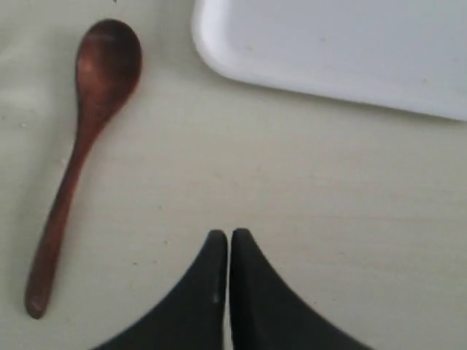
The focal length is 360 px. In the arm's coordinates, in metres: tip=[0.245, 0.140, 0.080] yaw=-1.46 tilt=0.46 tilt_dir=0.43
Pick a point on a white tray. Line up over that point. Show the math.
White tray: at (395, 54)
Spot straight below the gripper: (252, 226)
Offset right in the image ≈ 0.082 m
Offset up in the image ≈ 0.104 m
Image right, in the arm's axes = (cos(yaw), sin(yaw)) = (cos(-1.46), sin(-1.46)) = (0.111, -0.994)
Image up, in the arm's axes = (-sin(yaw), cos(yaw)) = (0.994, 0.111)
Move = offset right × image right + offset up × image up = 0.082 × (0.111, -0.994) + 0.104 × (0.994, 0.111) = (0.112, -0.070) m
Goal = tip + move = (0.245, 0.140) + (0.112, -0.070) = (0.357, 0.070) m
Length of the move = √(0.112² + (-0.070)²) = 0.132 m
Lined up before the move (within 0.02 m)? 0.132 ≥ 0.02, so no
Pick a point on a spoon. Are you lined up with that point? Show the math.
Spoon: at (109, 52)
Spot straight below the gripper: (252, 226)
Offset right in the image ≈ -0.088 m
Offset up in the image ≈ 0.103 m
Image right, in the arm's axes = (cos(yaw), sin(yaw)) = (cos(-1.46), sin(-1.46)) = (0.111, -0.994)
Image up, in the arm's axes = (-sin(yaw), cos(yaw)) = (0.994, 0.111)
Move = offset right × image right + offset up × image up = -0.088 × (0.111, -0.994) + 0.103 × (0.994, 0.111) = (0.093, 0.099) m
Goal = tip + move = (0.245, 0.140) + (0.093, 0.099) = (0.338, 0.239) m
Length of the move = √(0.093² + 0.099²) = 0.136 m
Lined up (within 0.02 m)? 0.136 ≥ 0.02, so no
